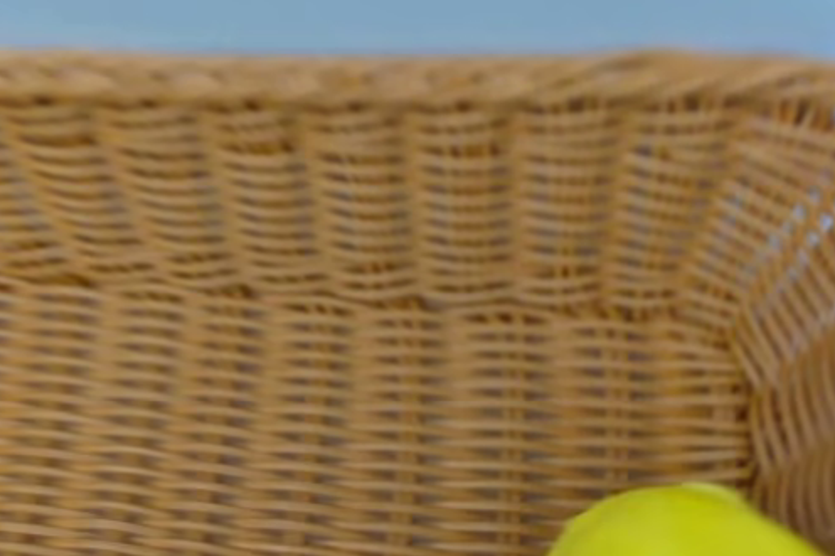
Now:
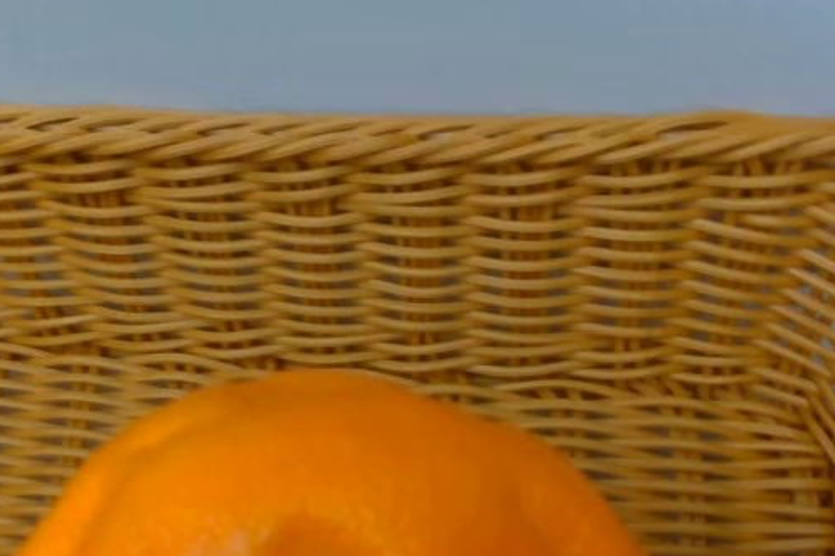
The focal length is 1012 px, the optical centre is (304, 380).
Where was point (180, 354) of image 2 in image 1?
[153, 284]
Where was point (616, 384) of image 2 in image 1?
[557, 308]
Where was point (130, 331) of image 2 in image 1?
[105, 262]
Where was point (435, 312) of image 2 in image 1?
[386, 243]
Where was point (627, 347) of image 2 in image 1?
[565, 274]
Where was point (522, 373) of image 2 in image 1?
[469, 298]
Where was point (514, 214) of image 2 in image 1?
[454, 152]
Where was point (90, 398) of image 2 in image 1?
[73, 326]
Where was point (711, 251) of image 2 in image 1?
[640, 184]
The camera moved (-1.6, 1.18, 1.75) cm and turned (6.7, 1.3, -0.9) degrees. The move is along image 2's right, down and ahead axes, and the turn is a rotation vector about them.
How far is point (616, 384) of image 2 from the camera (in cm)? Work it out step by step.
Match in image 1: (557, 308)
Lens distortion: small
Without the rotation = (557, 308) rotated by (-6.7, -1.3, 0.9) degrees = (533, 430)
Shift in x = 533 - 616 = -83 px
Pixels from centre = 533 - 304 = 229 px
Depth = (focal length * move right - pixels from centre * move ahead) / shift = (1012 * (-1.6) - 229 * 1.75) / (-83) = (-1619.2 - 400.75) / (-83) = -2019.95 / (-83) = 24.3 cm
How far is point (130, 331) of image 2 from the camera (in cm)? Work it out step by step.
Match in image 1: (105, 262)
Lens distortion: small
Without the rotation = (105, 262) rotated by (-6.7, -1.3, 0.9) degrees = (83, 377)
Shift in x = 83 - 130 = -47 px
Pixels from centre = 83 - 304 = -221 px
Depth = (focal length * move right - pixels from centre * move ahead) / shift = (1012 * (-1.6) - (-221) * 1.75) / (-47) = (-1619.2 - (-386.75)) / (-47) = -1232.45 / (-47) = 26.2 cm
